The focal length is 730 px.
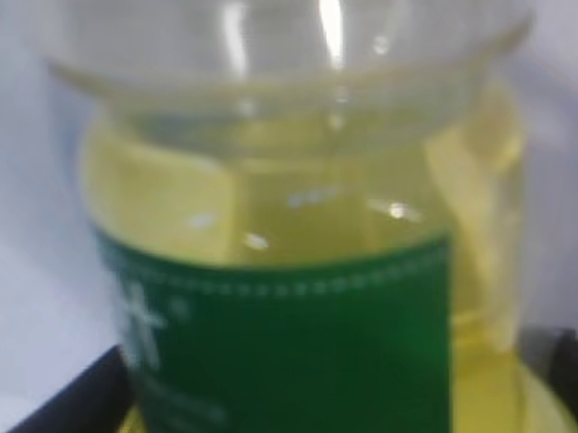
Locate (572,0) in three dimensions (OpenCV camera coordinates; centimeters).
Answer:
(3.5, -2.6, 8.8)

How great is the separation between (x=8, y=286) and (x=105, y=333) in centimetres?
1.8

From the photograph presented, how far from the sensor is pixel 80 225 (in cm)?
12.0

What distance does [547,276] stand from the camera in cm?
10.9

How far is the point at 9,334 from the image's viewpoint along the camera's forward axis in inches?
5.25

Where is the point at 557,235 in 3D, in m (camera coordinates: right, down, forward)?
(0.039, 0.003, 0.105)

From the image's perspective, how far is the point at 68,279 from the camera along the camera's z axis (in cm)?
12.6

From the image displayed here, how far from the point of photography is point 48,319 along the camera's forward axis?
13.1 centimetres

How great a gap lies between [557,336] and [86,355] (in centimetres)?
8.1

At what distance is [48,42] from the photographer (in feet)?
0.342

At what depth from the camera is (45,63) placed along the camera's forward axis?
0.348 ft

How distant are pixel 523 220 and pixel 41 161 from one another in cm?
7.3

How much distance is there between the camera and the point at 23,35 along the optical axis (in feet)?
0.343

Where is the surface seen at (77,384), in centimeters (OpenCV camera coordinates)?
(-2.9, 2.3, 10.4)

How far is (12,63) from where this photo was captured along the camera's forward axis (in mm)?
107
